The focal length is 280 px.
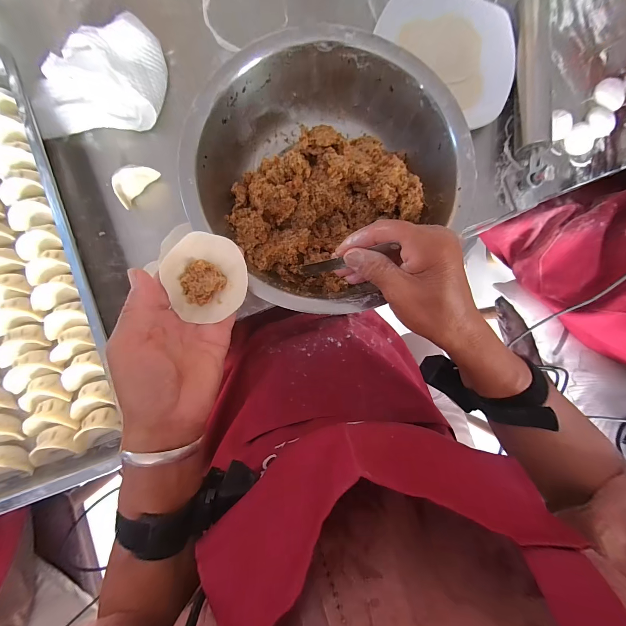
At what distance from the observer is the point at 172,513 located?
0.212m

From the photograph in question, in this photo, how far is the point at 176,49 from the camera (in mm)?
360

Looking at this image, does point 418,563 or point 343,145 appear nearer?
point 418,563

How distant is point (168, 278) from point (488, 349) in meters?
0.258

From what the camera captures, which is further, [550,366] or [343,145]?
[550,366]

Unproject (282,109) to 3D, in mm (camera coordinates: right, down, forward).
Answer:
(-37, -245, 336)

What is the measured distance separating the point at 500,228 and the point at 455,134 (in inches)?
13.02

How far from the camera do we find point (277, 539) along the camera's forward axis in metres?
0.175

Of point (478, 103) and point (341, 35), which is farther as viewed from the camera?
point (478, 103)

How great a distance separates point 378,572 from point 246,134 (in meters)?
0.409

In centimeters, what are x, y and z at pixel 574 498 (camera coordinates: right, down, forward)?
(22.3, 15.9, 23.9)

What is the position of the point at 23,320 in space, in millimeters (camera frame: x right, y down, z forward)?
(-334, 9, 322)

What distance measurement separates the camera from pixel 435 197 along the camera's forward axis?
0.309 m

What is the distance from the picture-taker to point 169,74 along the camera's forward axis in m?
0.360

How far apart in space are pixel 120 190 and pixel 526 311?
2.240 feet

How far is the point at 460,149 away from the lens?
281 millimetres

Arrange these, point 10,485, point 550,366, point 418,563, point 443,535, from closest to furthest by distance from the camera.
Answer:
point 418,563 < point 443,535 < point 10,485 < point 550,366

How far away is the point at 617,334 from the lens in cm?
42.7

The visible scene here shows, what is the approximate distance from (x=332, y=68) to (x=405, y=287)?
0.276 meters

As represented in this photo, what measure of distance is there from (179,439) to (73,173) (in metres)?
0.396

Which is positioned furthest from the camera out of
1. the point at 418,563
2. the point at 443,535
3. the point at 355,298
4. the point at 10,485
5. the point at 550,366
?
the point at 550,366

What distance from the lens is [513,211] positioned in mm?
366

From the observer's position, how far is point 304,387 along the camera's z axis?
0.348 metres
